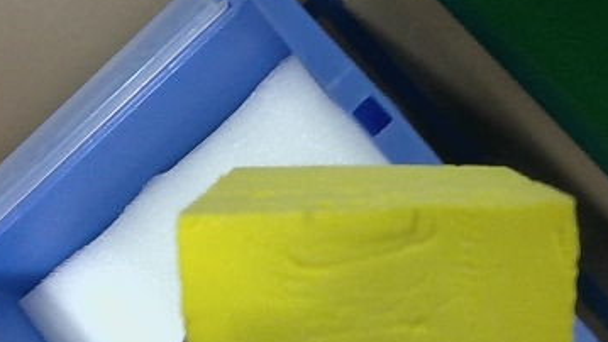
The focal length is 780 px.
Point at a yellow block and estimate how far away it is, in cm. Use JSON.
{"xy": [378, 312], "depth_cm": 12.0}
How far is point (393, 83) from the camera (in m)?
0.37
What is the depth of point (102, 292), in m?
0.35
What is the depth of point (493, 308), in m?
0.12
